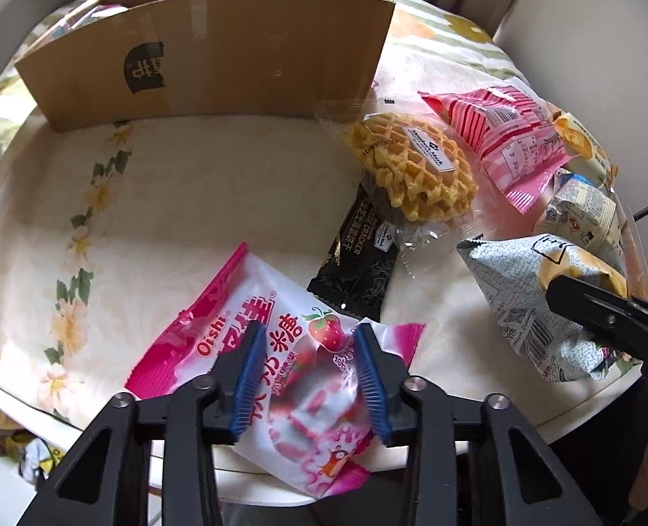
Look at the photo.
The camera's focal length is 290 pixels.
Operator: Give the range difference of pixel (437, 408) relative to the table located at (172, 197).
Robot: About -0.098 m
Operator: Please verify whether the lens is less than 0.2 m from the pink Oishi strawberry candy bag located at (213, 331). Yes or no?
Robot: Yes
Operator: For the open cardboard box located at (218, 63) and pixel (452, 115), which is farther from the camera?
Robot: Pixel (452, 115)
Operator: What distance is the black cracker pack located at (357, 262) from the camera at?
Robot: About 0.150 m
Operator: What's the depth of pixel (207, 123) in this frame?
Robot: About 0.188 m
